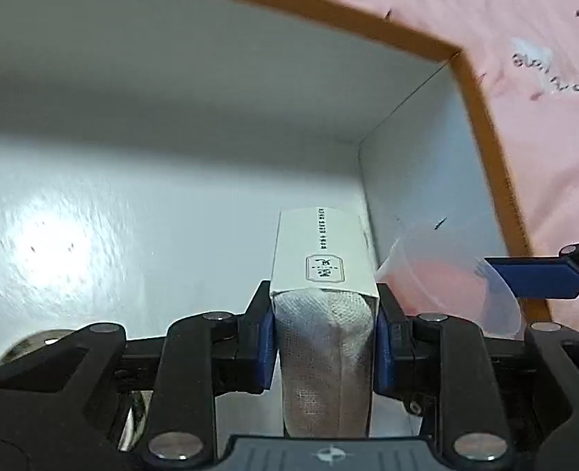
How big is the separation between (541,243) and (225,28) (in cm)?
23.2

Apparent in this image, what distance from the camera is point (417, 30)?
253 mm

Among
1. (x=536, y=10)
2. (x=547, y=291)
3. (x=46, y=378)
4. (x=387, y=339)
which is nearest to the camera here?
(x=46, y=378)

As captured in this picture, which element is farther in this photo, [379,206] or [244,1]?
[379,206]

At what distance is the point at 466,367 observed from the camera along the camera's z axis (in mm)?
85

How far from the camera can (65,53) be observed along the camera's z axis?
232 millimetres

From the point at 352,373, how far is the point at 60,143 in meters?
0.20

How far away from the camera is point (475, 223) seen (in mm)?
263

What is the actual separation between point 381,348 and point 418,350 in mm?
12

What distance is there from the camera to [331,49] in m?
0.26

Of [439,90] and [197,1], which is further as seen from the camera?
[439,90]

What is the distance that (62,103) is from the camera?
26.1cm

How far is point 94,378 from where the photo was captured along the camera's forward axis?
8.1cm

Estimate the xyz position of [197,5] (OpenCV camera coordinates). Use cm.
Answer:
(-4.3, -10.3, 21.7)

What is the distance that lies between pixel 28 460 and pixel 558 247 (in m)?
0.32

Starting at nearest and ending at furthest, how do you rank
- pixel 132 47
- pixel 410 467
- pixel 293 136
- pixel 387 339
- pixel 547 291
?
pixel 410 467 < pixel 387 339 < pixel 547 291 < pixel 132 47 < pixel 293 136

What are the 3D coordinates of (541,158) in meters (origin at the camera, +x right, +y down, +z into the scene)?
(0.174, -0.050, 0.326)

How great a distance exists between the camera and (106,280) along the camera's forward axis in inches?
9.65

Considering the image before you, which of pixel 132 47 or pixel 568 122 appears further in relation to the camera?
pixel 568 122

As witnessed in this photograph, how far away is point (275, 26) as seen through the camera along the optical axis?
0.775 ft

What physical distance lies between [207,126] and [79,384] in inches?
9.51

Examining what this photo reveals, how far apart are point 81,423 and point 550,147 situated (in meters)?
0.35

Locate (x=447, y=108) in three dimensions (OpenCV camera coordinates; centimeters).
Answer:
(9.1, -7.2, 28.3)
